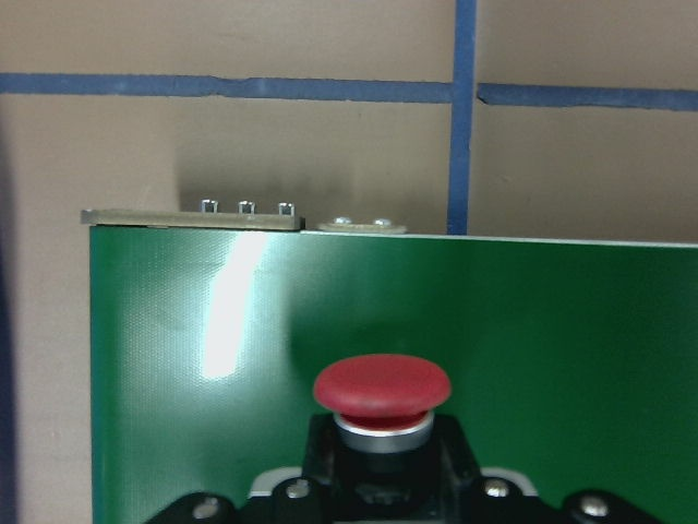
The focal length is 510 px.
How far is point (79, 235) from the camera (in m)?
0.253
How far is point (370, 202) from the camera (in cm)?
25.0
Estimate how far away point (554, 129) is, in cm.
24.7
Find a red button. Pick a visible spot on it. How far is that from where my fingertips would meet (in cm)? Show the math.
Where the fingertips would meet: at (391, 445), depth ≈ 16.0 cm
Red button: at (378, 392), depth ≈ 13.6 cm
Ahead = object depth - fingertip depth = 13.6 - 16.0 = -2.4 cm
Right of the fingertips ≈ -0.5 cm
Down from the fingertips ≈ -2.3 cm
Distance = sqrt(ahead^2 + right^2 + down^2) = sqrt((-2.4)^2 + (-0.5)^2 + (-2.3)^2) = 3.4 cm
